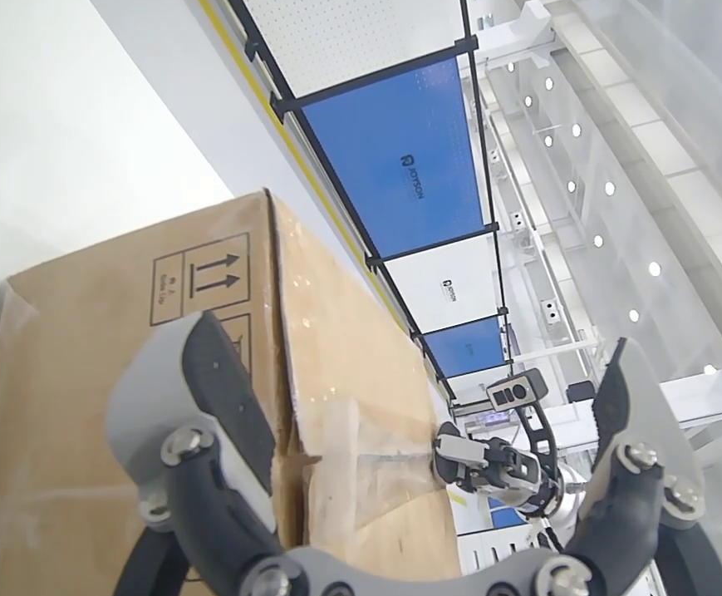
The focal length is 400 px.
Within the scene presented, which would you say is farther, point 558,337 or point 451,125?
point 558,337

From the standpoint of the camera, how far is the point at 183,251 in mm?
183

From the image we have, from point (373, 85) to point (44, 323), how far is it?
2.423 meters

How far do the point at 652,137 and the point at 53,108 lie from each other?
9194mm

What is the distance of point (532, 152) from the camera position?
30.065 feet

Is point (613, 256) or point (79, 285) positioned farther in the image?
point (613, 256)

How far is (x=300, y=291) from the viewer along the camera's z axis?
17.7cm

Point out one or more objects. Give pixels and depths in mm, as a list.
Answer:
- box [88, 424]: 167 mm

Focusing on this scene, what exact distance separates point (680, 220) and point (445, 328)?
230.98 inches

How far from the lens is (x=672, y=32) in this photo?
6.265 meters

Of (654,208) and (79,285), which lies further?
(654,208)

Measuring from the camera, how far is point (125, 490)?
5.91 inches

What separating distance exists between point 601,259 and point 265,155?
27.412ft

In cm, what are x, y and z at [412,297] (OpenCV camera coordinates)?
(50.2, -1.0, 381.7)

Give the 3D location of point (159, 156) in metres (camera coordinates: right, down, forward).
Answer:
(-0.177, -0.124, 0.380)

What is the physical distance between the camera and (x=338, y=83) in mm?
2283

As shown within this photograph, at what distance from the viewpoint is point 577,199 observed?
8690mm

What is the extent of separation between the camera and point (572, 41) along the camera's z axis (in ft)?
26.716
